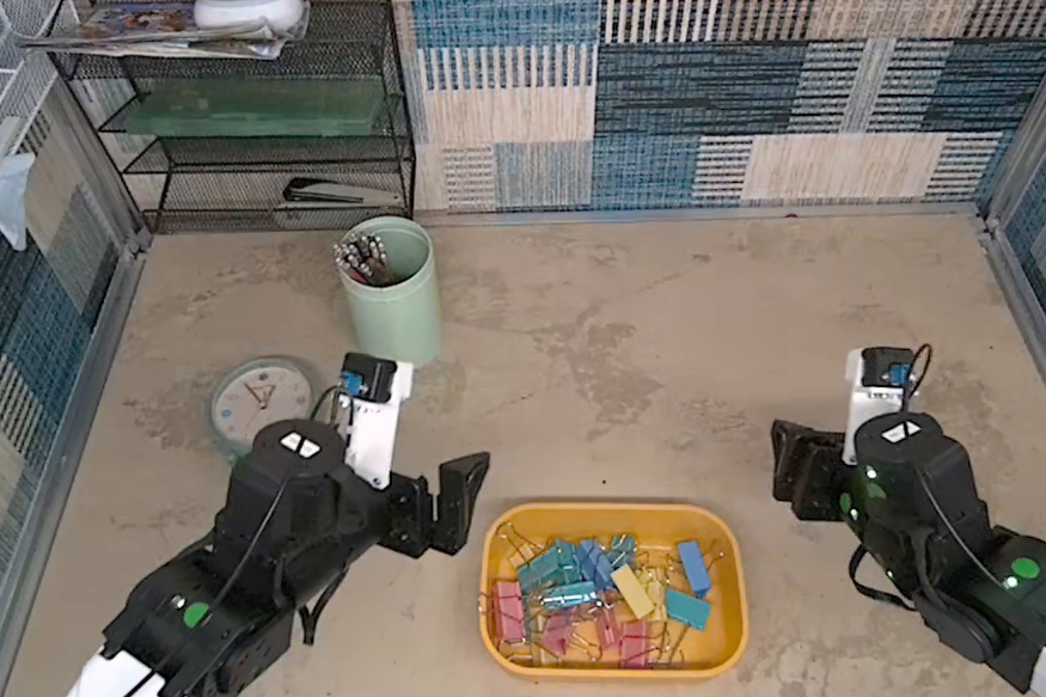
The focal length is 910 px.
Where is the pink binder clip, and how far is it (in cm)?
(511, 605), 86.6 cm
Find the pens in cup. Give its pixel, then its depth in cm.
(362, 257), 95.5 cm
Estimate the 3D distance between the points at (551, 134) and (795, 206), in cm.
36.7
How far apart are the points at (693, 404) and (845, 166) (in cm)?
42.2
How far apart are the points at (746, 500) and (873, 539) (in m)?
0.328
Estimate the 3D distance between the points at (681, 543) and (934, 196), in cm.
65.7
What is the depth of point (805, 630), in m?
0.883
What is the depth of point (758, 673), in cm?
85.7
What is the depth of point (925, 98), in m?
1.134
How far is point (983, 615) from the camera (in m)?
0.552
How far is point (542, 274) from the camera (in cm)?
116.8
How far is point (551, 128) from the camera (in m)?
1.162
